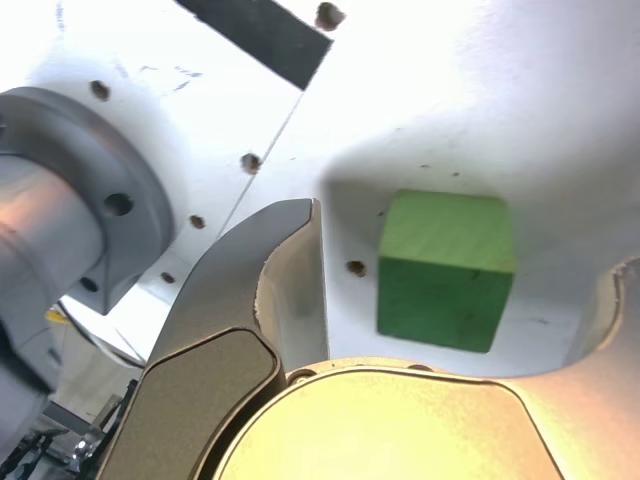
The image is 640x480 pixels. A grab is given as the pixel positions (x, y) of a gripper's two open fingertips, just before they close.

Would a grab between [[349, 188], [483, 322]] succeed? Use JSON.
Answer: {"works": true}

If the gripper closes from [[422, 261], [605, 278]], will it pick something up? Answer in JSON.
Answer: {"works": false, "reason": "finger_hits_object"}

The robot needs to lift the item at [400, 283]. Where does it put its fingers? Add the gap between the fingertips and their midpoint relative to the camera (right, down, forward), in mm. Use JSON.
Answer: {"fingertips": [[361, 239], [530, 263]], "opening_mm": 63, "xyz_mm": [48, 4, 151]}

